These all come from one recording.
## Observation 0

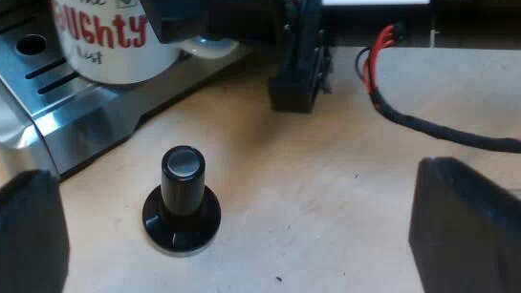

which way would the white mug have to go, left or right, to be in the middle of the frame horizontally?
right
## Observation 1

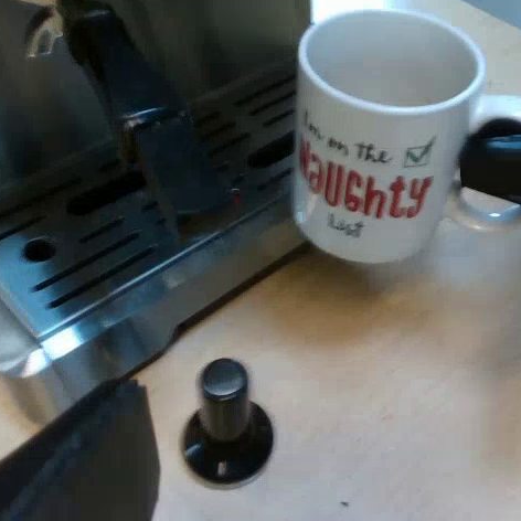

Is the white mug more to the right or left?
right
